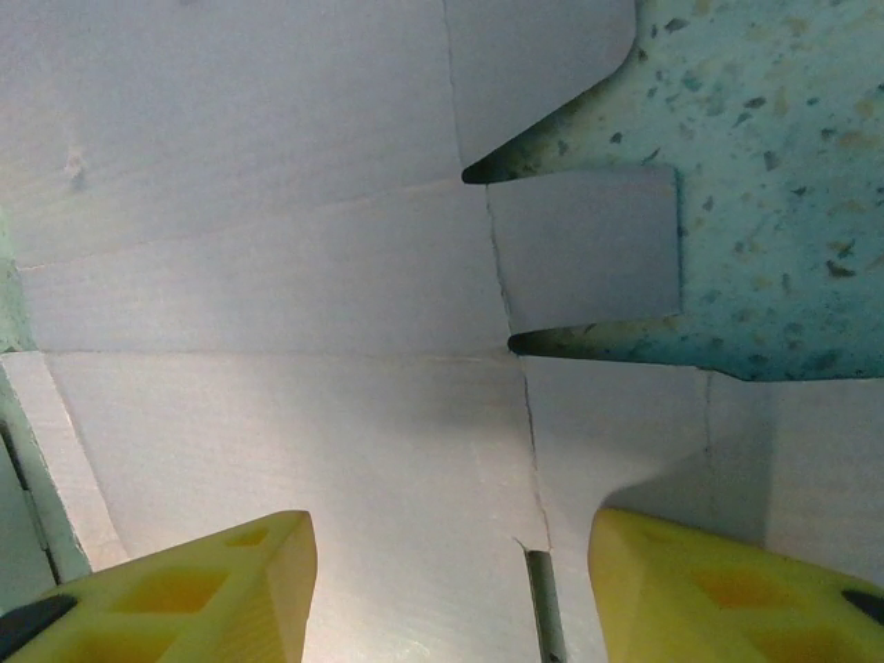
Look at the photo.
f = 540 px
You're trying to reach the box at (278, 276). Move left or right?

left

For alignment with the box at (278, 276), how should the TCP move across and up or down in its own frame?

4.3 centimetres left, 2.6 centimetres up

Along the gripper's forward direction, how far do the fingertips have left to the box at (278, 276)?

5.9 centimetres

